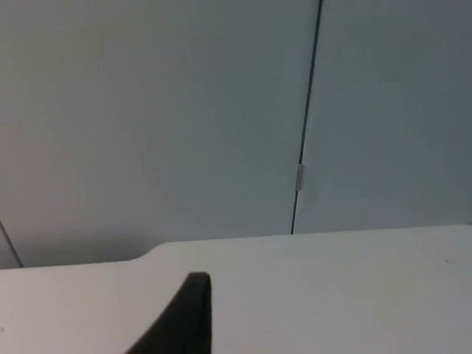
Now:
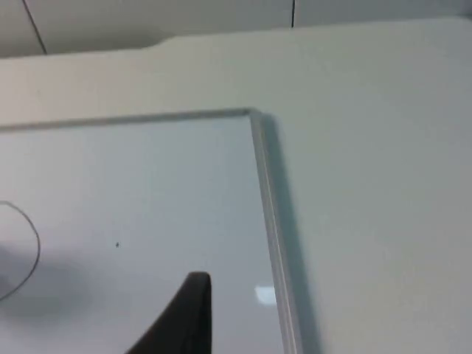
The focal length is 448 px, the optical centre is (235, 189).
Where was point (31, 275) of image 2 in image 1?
out of view
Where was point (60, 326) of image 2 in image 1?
out of view
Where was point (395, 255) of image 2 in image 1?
out of view
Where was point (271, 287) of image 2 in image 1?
out of view
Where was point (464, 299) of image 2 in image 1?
out of view
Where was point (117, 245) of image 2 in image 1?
out of view
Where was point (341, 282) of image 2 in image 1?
out of view
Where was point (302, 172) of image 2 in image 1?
out of view
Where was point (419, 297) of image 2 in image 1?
out of view
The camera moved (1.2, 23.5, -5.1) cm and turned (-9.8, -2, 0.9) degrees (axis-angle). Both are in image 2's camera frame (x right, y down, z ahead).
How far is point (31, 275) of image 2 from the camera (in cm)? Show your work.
In image 1: out of view, so can't triangulate
Estimated depth: about 42.1 cm
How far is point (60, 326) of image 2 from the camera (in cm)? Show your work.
In image 1: out of view, so can't triangulate
Estimated depth: about 38.7 cm
